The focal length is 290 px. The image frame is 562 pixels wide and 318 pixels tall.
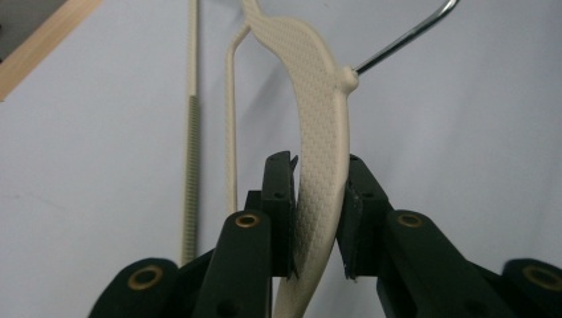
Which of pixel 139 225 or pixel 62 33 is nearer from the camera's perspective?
pixel 139 225

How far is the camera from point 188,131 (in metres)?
0.19

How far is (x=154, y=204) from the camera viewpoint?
0.578ft

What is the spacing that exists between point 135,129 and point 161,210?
0.07 metres

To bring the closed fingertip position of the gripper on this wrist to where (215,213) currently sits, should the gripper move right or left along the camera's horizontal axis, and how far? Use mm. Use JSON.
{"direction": "left", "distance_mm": 48}

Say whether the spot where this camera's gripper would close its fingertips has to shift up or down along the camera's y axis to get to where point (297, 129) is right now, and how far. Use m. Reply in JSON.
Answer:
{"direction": "up", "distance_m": 0.026}

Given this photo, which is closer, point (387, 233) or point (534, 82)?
point (387, 233)

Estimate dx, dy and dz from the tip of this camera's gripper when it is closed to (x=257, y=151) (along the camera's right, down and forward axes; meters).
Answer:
(-0.024, -0.012, 0.062)

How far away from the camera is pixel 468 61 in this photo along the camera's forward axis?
0.17m

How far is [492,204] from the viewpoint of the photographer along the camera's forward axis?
136 mm

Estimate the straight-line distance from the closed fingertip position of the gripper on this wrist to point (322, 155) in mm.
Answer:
31

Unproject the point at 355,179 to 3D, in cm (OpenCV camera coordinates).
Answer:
(2.2, 0.6, 8.3)

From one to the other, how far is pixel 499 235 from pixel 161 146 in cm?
19.6

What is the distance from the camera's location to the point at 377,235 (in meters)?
0.08

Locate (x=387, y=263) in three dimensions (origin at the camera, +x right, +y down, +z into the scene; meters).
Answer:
(0.026, 0.026, 0.071)

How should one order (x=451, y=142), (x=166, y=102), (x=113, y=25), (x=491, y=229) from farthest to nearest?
1. (x=113, y=25)
2. (x=166, y=102)
3. (x=451, y=142)
4. (x=491, y=229)

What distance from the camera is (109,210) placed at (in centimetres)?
18.2

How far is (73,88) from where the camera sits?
237mm

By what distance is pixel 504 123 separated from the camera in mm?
151

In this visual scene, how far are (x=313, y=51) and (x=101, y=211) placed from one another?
170 mm

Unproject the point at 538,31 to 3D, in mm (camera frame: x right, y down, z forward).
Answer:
(150, -75, 167)

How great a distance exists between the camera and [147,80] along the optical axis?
0.730 ft

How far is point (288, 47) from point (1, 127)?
0.27 metres

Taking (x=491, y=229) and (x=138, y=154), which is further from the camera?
(x=138, y=154)

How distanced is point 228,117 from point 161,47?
0.329 feet

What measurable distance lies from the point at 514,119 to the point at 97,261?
246 mm

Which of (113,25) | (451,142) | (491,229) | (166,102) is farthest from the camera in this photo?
(113,25)
